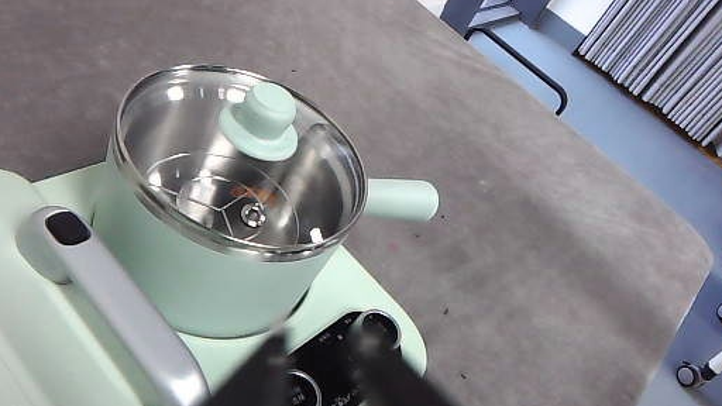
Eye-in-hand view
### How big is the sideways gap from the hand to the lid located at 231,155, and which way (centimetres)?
left: 5.5 cm

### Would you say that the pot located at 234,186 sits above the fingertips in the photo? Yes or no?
yes

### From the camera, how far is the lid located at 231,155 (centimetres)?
roughly 37.3 cm

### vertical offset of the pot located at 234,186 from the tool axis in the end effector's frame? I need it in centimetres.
down: 5.8 cm

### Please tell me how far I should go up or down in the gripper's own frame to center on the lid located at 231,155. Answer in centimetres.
down: 4.0 cm

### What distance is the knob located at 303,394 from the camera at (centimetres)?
roughly 36.8 cm

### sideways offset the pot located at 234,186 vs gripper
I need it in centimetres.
left: 5.4 cm

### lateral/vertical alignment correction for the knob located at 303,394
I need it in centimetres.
left: 1.3 cm, down: 16.7 cm

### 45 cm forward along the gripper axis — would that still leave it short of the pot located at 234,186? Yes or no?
no

